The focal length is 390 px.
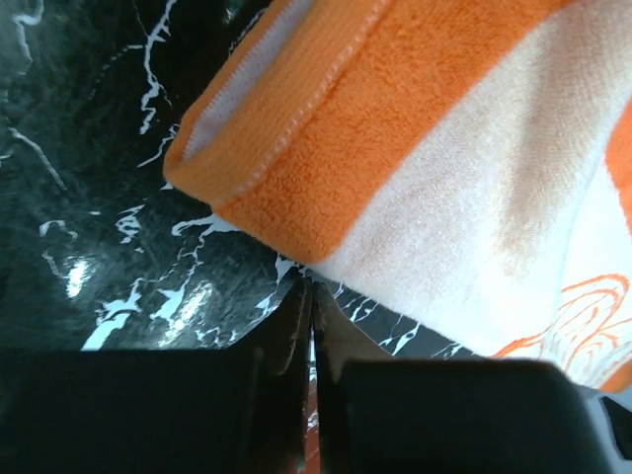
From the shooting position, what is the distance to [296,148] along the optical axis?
9.2 centimetres

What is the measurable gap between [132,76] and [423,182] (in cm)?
8.6

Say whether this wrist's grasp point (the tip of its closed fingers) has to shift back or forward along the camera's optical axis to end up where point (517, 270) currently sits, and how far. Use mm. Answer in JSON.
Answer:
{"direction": "forward", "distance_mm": 26}

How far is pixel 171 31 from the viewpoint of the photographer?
0.082 m

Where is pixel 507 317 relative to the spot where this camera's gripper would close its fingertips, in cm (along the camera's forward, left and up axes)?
(5.6, -10.4, -2.2)

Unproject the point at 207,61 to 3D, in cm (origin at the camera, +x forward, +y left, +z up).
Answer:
(8.8, 2.5, 4.1)

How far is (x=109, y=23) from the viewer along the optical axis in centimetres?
7.7

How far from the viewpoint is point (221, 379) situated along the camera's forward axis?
42 mm

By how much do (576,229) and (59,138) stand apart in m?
0.219

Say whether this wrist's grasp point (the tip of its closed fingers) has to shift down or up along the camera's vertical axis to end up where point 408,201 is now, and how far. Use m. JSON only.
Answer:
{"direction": "up", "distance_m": 0.032}

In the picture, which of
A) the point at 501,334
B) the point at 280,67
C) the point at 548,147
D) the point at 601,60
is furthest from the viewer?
the point at 501,334

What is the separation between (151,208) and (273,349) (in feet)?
0.179

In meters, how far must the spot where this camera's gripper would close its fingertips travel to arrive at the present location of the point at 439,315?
0.067

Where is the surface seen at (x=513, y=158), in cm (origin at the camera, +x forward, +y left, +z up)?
(13.1, -6.7, 2.8)

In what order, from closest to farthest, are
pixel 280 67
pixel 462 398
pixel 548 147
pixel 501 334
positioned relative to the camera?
pixel 462 398 < pixel 280 67 < pixel 548 147 < pixel 501 334

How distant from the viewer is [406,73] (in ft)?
0.311

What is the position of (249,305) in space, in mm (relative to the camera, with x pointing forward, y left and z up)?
(152, 27, -26)

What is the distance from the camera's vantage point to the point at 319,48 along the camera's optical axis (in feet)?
0.271

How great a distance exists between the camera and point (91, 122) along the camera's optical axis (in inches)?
3.45

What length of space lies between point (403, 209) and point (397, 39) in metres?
0.053

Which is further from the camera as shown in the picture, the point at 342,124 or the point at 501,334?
the point at 501,334

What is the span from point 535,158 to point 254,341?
4.41 inches

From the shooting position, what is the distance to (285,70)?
0.083 metres

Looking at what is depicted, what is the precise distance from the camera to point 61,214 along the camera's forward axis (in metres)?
0.099

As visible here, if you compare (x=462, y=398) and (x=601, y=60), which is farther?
(x=601, y=60)

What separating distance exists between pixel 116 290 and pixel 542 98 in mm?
146
